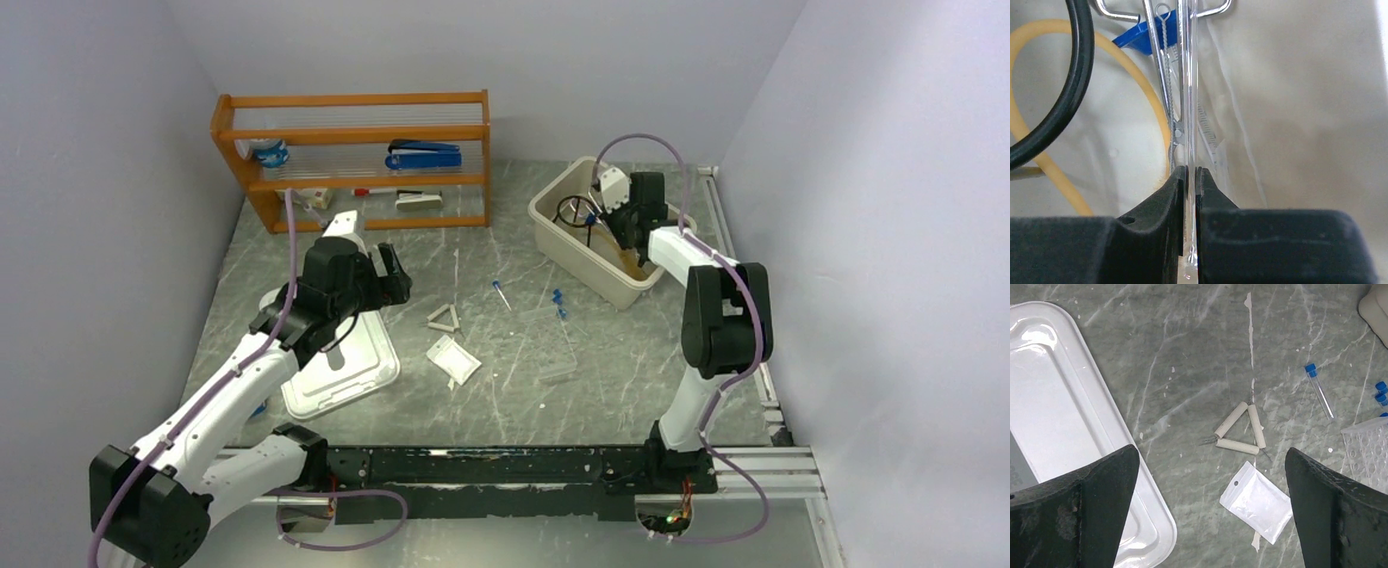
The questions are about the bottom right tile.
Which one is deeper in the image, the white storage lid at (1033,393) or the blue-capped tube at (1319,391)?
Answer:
blue-capped tube
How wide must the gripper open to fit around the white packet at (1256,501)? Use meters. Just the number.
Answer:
0.057
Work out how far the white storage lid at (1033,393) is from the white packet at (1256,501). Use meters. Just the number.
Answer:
0.263
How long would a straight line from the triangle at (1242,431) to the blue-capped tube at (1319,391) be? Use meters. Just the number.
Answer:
0.131
